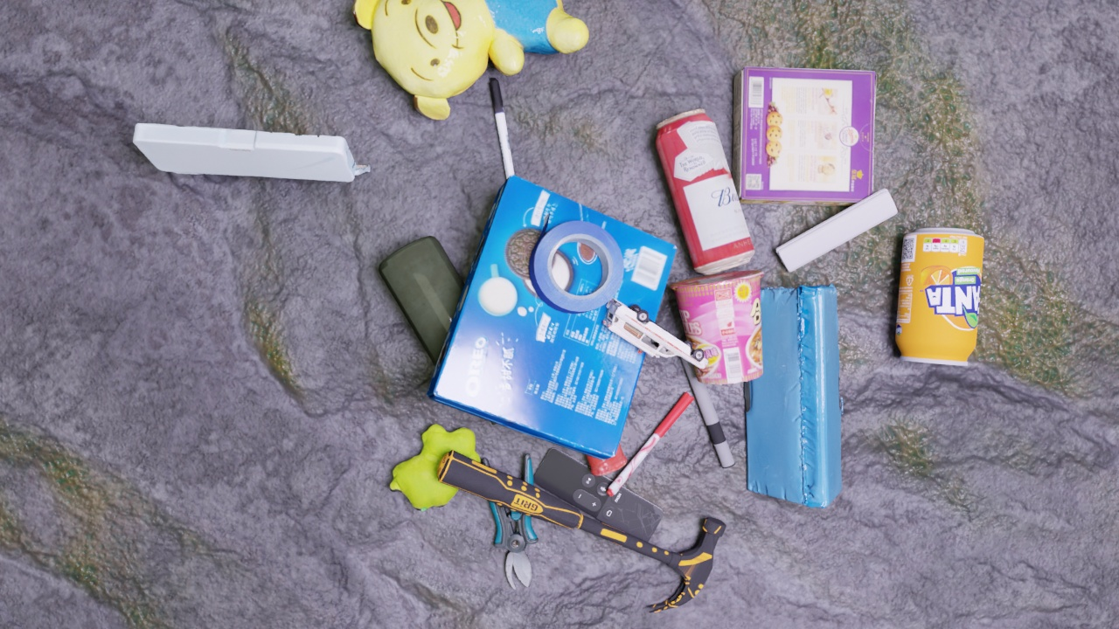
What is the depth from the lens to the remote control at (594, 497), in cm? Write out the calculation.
Edge pixels: (538, 463), (656, 527)
Physical size across the line of sight ≈ 14.8 cm
Size in the image = √((656 − 538)² + (527 − 463)²) = 134 px
Focal length ≈ 800 px
Distance from the camera = focal length × physical size / size in the image = 800 × 14.8 / 134 = 88.4 cm
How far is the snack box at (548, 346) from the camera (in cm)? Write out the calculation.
Edge pixels: (589, 207), (513, 429)
Physical size across the line of sight ≈ 23.9 cm
Size in the image = √((589 − 513)² + (429 − 207)²) = 235 px
Distance from the camera = focal length × physical size / size in the image = 800 × 23.9 / 235 = 81.4 cm
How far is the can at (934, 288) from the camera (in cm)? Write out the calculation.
Edge pixels: (945, 227), (935, 364)
Physical size across the line of sight ≈ 14.7 cm
Size in the image = √((945 − 935)² + (364 − 227)²) = 137 px
Distance from the camera = focal length × physical size / size in the image = 800 × 14.7 / 137 = 85.8 cm
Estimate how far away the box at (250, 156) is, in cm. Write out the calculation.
Edge pixels: (139, 151), (368, 166)
Physical size across the line of sight ≈ 23.0 cm
Size in the image = √((368 − 139)² + (166 − 151)²) = 229 px
Distance from the camera = focal length × physical size / size in the image = 800 × 23.0 / 229 = 80.3 cm
